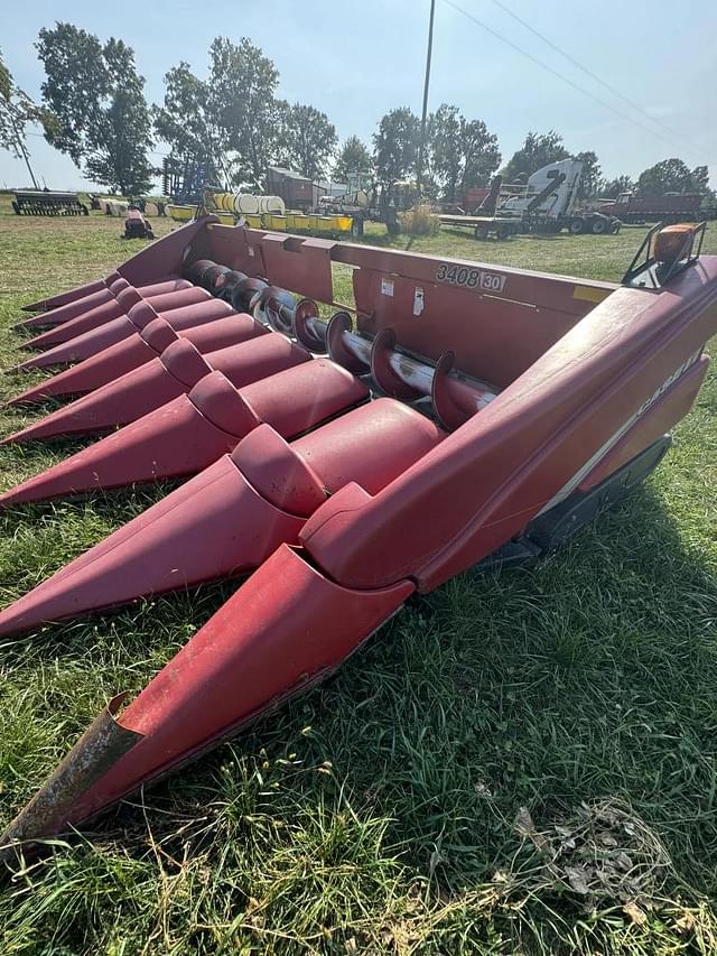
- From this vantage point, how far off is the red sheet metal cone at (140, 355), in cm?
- 365.3 centimetres.
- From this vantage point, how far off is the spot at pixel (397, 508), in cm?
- 186.6 centimetres.
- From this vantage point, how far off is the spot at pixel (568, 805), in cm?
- 189.3 centimetres.
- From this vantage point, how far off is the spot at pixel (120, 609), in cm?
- 222.5 centimetres.
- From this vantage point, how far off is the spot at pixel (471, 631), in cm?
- 233.0 centimetres.
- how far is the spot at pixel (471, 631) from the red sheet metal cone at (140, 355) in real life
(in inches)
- 108.8 inches.
